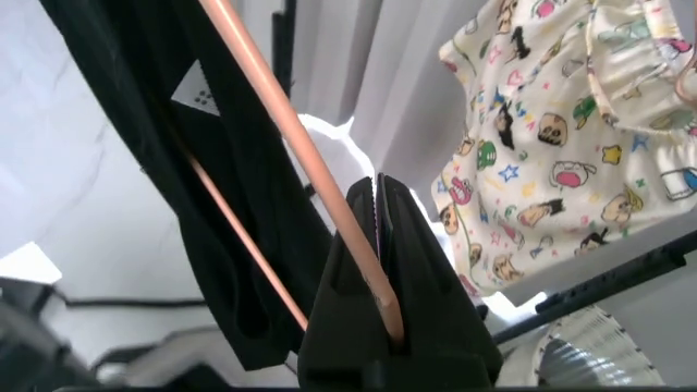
Operator: For this image, is the spot at (x=187, y=303) less than 660 mm away from the camera? (yes/no)
Robot: No
Operator: Is the distance from the camera to the spot at (x=81, y=340) smaller than the distance from the camera to the spot at (x=56, y=54)? (yes/no)
Robot: Yes
Operator: How far away from the viewer does the spot at (x=66, y=133) sit, in mm?
Robot: Roughly 1286 mm
Operator: Is the spot at (x=640, y=157) less than 200 mm out from the lens? (yes/no)
Robot: No
Operator: quick q: the spot at (x=584, y=348) under 500 mm from the cam? (yes/no)
Robot: No
